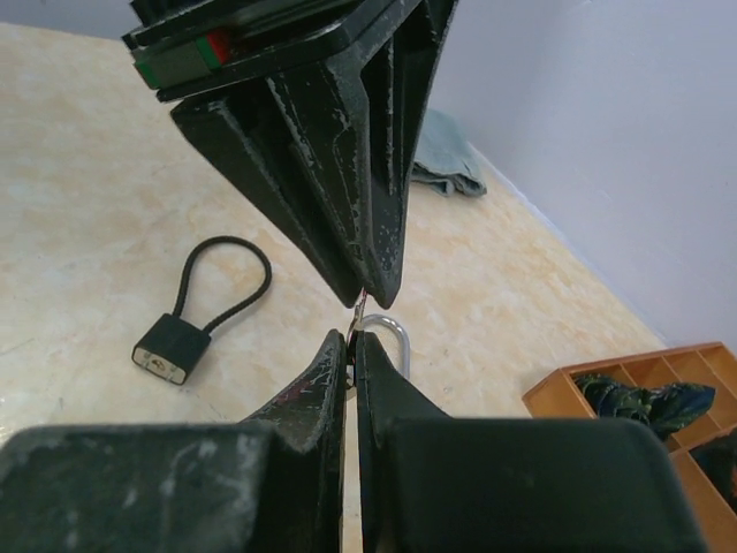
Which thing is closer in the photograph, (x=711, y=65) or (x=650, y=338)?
(x=711, y=65)

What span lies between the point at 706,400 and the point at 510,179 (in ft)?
1.48

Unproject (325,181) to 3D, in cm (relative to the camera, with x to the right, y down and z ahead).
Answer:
(-1.1, -2.5, 11.2)

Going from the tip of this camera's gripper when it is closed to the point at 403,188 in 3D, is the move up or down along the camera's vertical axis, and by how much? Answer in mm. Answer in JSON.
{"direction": "up", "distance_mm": 49}

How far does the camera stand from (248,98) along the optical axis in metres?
0.12

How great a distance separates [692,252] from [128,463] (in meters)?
0.68

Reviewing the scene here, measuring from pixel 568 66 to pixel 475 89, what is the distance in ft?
0.49

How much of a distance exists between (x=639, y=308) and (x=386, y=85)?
2.048ft

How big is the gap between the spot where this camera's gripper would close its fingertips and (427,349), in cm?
24.0

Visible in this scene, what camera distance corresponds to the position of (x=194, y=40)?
9.7 cm

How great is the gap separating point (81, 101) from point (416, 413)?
44.9cm

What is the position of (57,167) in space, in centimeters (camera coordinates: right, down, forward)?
(-23.3, -8.4, 33.4)

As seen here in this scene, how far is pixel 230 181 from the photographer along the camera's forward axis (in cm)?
12.7

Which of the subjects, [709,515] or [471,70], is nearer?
[709,515]

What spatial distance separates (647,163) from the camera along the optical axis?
57.4cm

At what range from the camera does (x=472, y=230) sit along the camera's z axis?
0.56 m

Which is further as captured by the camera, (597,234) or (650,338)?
(597,234)

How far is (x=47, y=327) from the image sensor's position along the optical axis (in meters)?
0.25

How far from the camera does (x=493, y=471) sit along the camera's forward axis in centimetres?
3.2

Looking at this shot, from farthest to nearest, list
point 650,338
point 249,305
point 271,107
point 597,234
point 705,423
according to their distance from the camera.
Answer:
point 597,234 → point 650,338 → point 705,423 → point 249,305 → point 271,107

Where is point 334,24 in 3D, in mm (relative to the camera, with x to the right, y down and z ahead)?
(-6, -49, 86)

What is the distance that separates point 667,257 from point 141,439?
68.0 centimetres

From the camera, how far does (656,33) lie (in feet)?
1.77

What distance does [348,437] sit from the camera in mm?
80

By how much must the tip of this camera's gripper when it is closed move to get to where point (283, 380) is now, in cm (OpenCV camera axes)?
(-5.2, 4.6, 15.0)

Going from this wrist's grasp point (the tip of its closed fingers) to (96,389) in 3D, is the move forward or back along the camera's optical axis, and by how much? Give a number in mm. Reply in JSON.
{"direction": "forward", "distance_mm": 94}

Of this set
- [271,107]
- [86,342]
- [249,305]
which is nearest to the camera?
[271,107]
